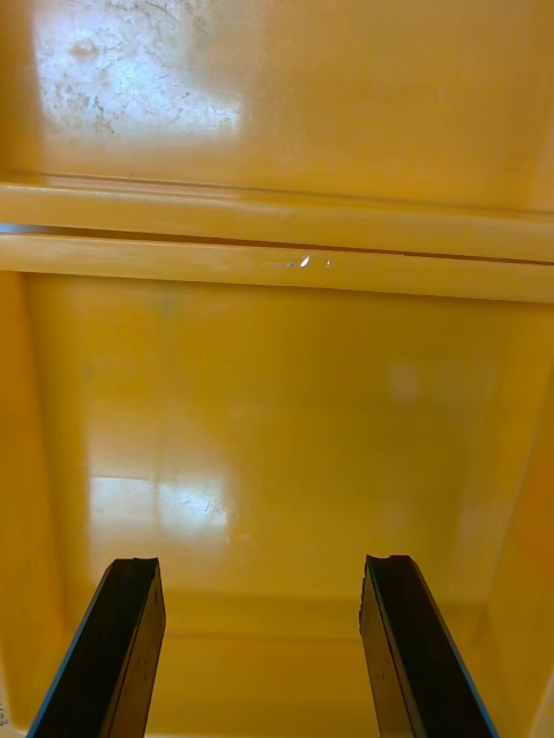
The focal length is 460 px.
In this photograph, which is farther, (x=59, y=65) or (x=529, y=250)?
(x=59, y=65)

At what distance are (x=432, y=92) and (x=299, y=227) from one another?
0.11 metres

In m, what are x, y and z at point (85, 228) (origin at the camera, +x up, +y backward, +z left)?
(0.050, -0.176, 0.070)

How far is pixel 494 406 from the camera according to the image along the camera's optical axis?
26.9cm

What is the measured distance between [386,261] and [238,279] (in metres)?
0.06

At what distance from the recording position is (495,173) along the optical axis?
0.23 m

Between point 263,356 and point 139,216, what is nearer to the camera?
point 139,216

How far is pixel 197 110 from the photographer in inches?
8.58

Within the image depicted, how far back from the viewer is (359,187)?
22.9cm

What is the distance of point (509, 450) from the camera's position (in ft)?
0.92

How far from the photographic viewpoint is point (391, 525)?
0.977 feet

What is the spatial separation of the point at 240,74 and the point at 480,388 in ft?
0.70

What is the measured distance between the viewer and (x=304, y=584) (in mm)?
313

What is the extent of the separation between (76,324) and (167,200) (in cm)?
11.3

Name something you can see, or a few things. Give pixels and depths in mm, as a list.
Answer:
- yellow bin (278, 381): 263 mm

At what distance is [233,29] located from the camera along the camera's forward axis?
0.678 feet

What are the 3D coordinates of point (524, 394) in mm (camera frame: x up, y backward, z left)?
(-22, -267, -153)

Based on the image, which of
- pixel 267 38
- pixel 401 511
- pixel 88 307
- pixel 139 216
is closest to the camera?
pixel 139 216
